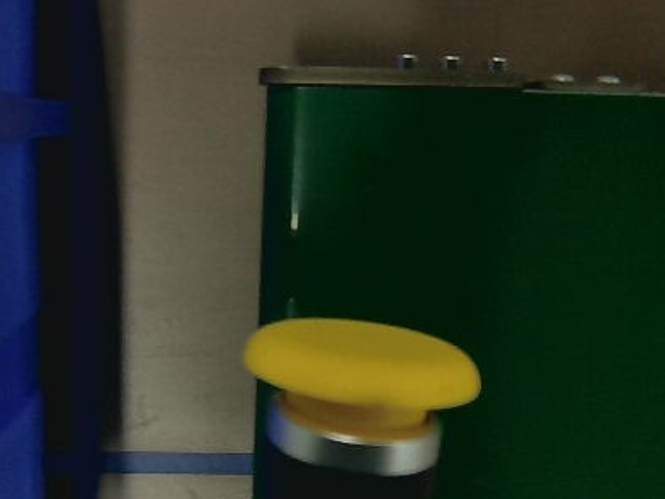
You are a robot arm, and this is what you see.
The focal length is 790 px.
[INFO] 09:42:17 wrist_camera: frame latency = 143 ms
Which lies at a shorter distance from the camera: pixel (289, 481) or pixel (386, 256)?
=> The closer one is pixel (289, 481).
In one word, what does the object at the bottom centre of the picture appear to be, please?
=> Button
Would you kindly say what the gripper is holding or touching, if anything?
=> No gripper fingers are visible, so nothing can be seen being held or touched.
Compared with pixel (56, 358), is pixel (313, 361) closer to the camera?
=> yep
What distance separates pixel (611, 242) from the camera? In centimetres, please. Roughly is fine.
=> Estimated at 26 centimetres.
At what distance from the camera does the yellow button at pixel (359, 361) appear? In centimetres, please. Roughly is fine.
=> The yellow button at pixel (359, 361) sits about 15 centimetres away.
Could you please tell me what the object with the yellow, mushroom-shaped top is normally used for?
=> It looks like something that is pressed by hand to operate a machine or device.
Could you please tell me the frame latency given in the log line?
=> 143 ms
